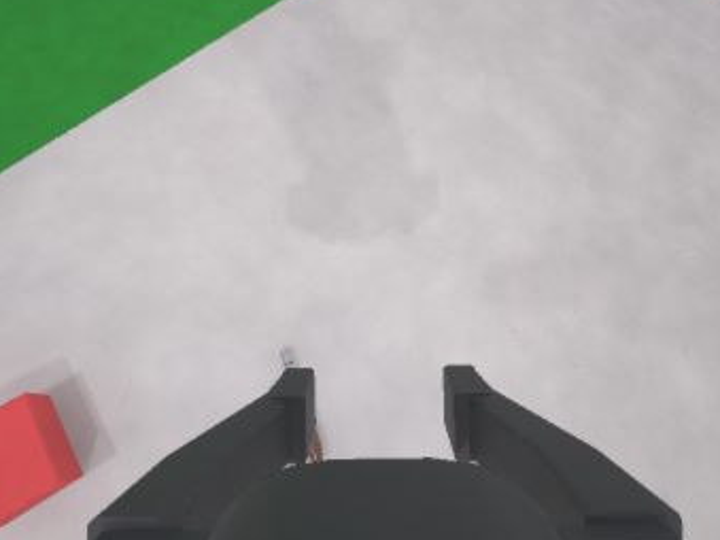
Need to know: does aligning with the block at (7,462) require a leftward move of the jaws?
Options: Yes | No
Yes
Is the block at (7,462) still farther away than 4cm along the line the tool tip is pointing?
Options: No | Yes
Yes
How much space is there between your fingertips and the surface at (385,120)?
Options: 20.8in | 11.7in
11.7in
